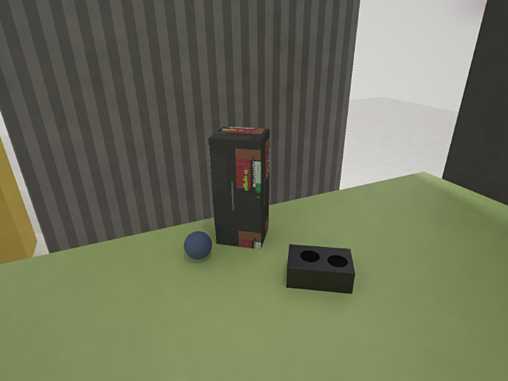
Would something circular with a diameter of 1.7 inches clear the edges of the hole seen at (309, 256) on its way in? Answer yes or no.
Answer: No
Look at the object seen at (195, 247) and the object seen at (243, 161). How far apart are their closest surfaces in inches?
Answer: 0.7
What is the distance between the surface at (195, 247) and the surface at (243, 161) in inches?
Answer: 5.2
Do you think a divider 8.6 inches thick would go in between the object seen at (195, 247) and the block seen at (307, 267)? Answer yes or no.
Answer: No
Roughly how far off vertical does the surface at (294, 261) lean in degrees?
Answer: 90
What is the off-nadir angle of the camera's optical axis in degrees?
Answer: 65
